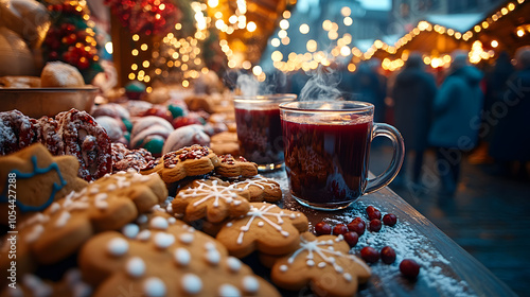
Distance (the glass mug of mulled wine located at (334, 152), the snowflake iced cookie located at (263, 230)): 5 in
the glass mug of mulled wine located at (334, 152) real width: 5 in
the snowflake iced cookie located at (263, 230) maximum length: 3 in
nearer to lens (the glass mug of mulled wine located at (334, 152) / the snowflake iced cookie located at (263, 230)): the snowflake iced cookie
